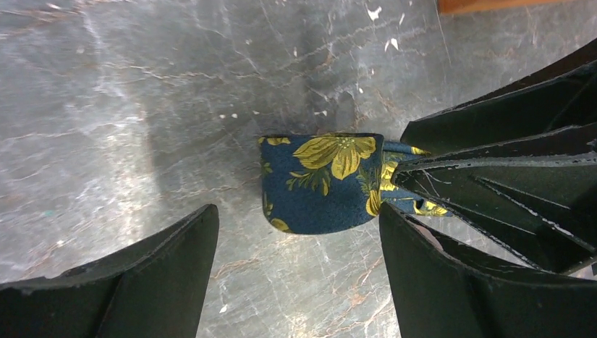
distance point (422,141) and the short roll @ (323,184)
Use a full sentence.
The distance from point (422,141) to the short roll @ (323,184) is 2.6 inches.
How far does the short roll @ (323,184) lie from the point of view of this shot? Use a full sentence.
Seen from the camera, the short roll @ (323,184) lies at a depth of 5.7 inches.
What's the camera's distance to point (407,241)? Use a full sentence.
Point (407,241) lies at roughly 4.2 inches from the camera.
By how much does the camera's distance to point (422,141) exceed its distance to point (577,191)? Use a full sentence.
The depth offset of point (422,141) relative to point (577,191) is 2.2 inches.
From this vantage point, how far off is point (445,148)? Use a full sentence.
The distance from the camera to point (445,148) is 6.6 inches.
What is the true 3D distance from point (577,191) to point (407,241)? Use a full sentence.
The real-world distance between point (577,191) and point (407,241) is approximately 2.8 inches.
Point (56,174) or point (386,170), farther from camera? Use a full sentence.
Of point (56,174) and point (386,170), the camera is farther from point (386,170).
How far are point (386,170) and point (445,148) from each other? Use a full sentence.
Measured point to point, point (386,170) and point (445,148) are 2.3 inches apart.
